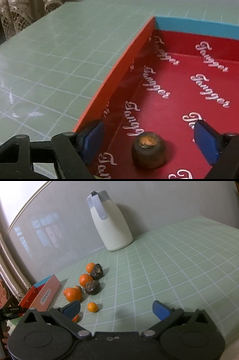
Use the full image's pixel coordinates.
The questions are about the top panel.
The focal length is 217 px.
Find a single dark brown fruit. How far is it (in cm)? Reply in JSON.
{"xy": [149, 150], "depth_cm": 15.9}
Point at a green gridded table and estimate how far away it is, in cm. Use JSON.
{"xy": [19, 74], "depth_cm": 28.6}
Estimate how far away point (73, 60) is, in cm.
31.4
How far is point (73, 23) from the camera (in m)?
0.44
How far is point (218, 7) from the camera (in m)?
0.50
